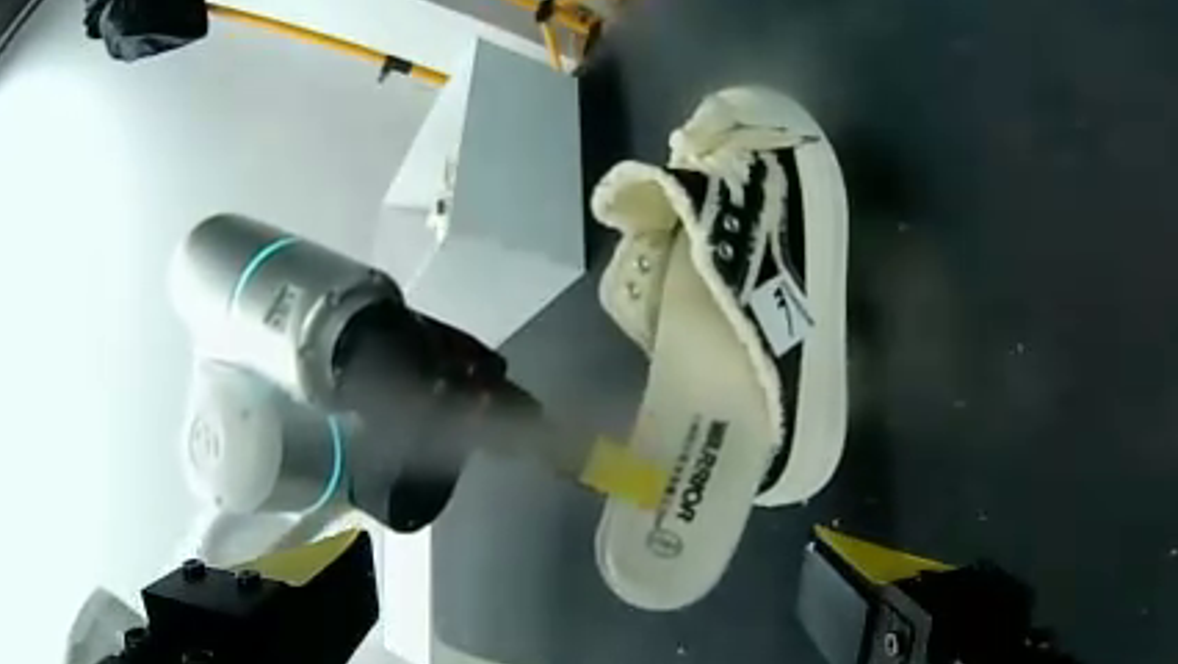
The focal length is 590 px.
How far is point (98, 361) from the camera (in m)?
1.192
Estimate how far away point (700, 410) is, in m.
0.272
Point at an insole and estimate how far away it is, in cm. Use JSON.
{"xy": [703, 419], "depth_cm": 27.1}
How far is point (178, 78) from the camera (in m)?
1.523
